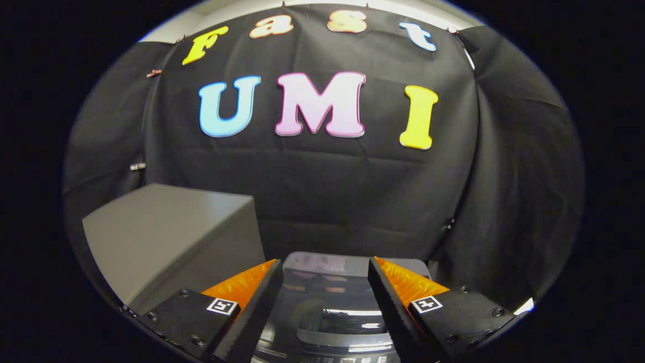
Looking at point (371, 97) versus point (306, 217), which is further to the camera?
point (306, 217)

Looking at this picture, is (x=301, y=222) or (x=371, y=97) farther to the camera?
(x=301, y=222)

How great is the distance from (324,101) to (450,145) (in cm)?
54.1

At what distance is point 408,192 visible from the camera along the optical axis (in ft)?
2.202

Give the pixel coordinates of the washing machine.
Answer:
(333, 322)

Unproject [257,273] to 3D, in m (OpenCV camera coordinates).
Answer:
(-0.049, 0.077, 0.110)

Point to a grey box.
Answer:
(173, 239)

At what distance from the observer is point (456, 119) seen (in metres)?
0.563

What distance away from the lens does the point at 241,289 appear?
84mm

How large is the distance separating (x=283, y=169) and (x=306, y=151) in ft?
0.396

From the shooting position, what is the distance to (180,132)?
66.6 cm

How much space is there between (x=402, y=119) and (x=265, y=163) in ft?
1.843

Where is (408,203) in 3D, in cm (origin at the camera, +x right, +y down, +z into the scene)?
(35.8, 10.3, 68.5)

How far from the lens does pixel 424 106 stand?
0.567 metres

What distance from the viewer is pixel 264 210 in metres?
0.754

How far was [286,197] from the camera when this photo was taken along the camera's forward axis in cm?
72.4

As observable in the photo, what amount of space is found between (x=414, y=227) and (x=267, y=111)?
832 mm

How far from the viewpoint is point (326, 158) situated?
0.661m
